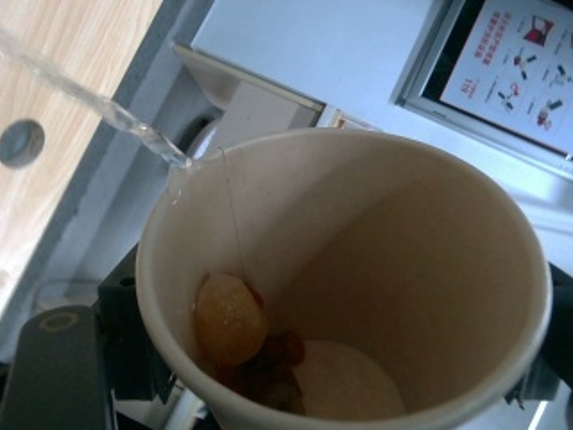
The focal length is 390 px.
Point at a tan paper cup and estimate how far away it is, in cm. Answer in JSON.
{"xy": [378, 240], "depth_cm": 11.8}
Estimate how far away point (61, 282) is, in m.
1.593
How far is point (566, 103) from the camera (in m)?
1.371
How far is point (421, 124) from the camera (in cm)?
142.3
